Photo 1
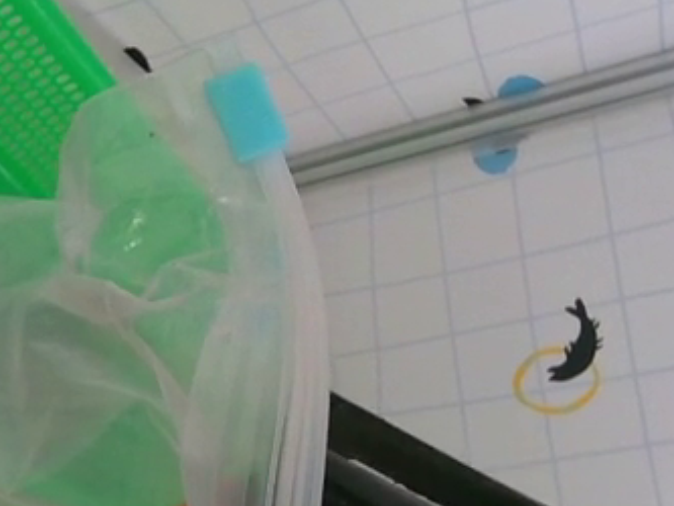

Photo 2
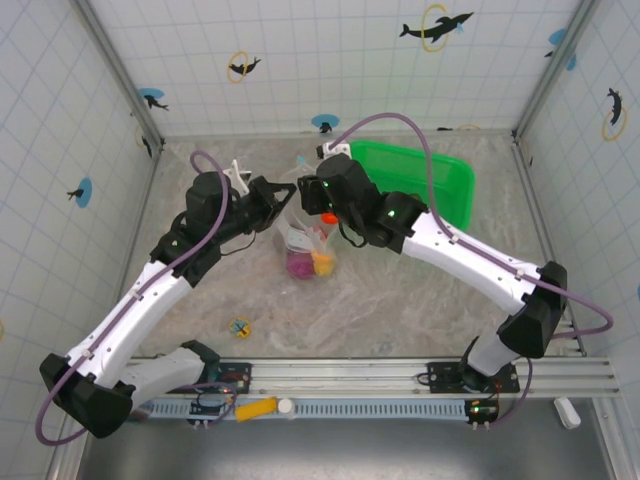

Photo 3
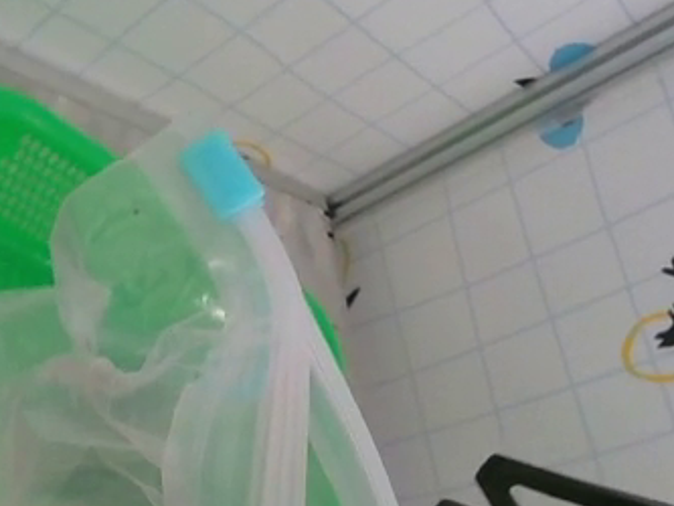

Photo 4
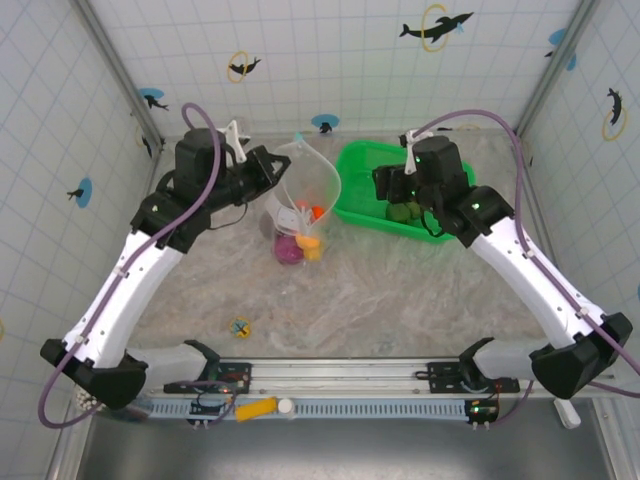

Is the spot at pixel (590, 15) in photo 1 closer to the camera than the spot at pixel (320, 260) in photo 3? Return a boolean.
true
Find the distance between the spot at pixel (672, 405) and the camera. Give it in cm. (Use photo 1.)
73.5
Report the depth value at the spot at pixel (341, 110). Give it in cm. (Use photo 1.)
87.7
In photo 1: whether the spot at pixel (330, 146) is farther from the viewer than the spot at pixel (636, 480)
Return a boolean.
true
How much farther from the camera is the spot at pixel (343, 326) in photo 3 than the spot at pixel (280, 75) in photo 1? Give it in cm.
15.8
